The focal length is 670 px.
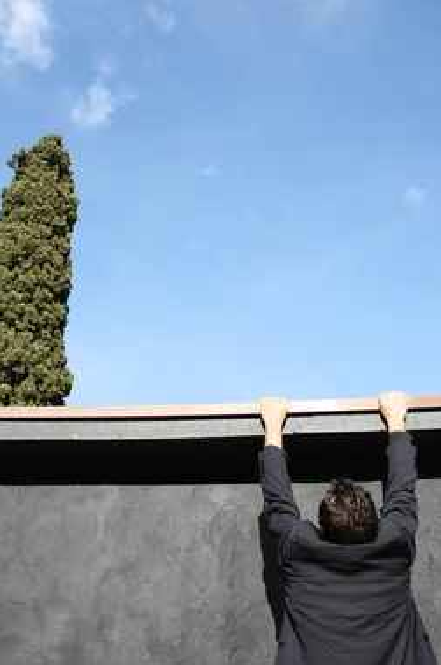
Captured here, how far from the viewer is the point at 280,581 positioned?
3936 millimetres

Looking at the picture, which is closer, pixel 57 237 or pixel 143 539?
pixel 143 539

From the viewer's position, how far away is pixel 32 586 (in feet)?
13.3

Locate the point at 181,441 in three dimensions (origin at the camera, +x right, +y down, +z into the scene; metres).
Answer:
(-0.21, 0.59, 3.74)

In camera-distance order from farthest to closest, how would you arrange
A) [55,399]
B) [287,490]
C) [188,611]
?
1. [55,399]
2. [188,611]
3. [287,490]

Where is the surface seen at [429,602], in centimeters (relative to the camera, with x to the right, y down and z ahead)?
(115, 148, 382)

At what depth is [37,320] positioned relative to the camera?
40.2 feet

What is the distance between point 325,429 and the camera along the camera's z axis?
3.61 meters

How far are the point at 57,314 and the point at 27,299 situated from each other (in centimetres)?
63

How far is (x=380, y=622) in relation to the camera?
9.19 ft

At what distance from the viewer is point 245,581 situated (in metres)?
3.94

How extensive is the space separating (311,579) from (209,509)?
1.26 metres

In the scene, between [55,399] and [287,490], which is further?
[55,399]

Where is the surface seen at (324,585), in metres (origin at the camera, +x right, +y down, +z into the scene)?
(0.43, 1.05, 2.89)

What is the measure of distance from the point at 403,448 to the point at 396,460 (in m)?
0.09

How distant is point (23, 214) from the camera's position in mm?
13096

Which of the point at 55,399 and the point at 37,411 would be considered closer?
the point at 37,411

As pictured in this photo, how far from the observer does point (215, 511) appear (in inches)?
161

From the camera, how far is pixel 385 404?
11.6 ft

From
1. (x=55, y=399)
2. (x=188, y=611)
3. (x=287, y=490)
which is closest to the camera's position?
(x=287, y=490)

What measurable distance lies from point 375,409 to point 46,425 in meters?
1.81

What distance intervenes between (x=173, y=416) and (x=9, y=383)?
28.7 ft

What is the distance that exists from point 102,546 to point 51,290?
9.14m
